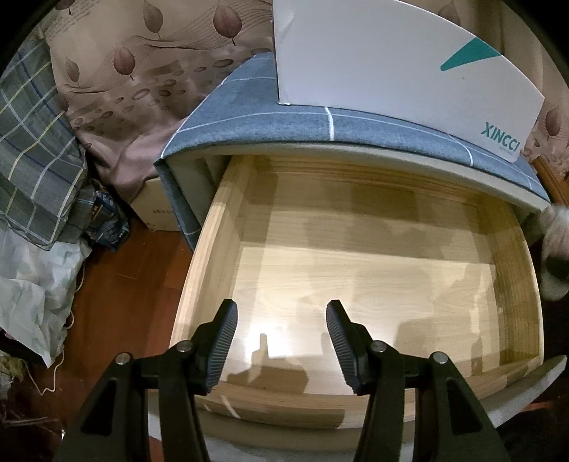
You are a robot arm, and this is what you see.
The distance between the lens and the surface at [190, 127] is 15.7 cm.
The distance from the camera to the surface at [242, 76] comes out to 22.5 cm.
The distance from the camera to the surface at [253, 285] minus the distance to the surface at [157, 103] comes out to -18.8 cm.
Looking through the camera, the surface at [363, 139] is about 13.1 cm away.
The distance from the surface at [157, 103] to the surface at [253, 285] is 54.9 cm.
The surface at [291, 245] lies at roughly 25.7 cm from the camera.
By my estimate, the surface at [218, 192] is 20.6 cm from the camera.
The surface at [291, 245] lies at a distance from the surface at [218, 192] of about 10.4 cm.
